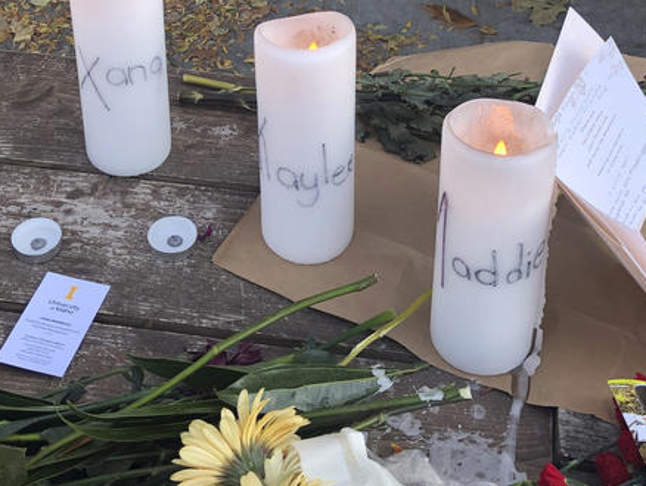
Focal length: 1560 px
Question: What's the camera depth reading for the paper note with handwriting seen at (614, 160)? Roughly is fine.
Answer: Approximately 1172 mm

Question: Would the flower stem seen at (252, 331) be farther from the viewpoint than the spot at (416, 135)?
Answer: No

Question: Is the candle with name maddie seen at (493, 232) nearer than 2000 mm to the camera or not?
Answer: Yes

Question: What's the distance from my viewpoint to the green leaf seen at (304, 386)? Roughly is fine.
Answer: Approximately 1000 mm

Question: Depth estimate for the spot at (637, 454), please. Roughly is fine.
Answer: Approximately 1019 mm

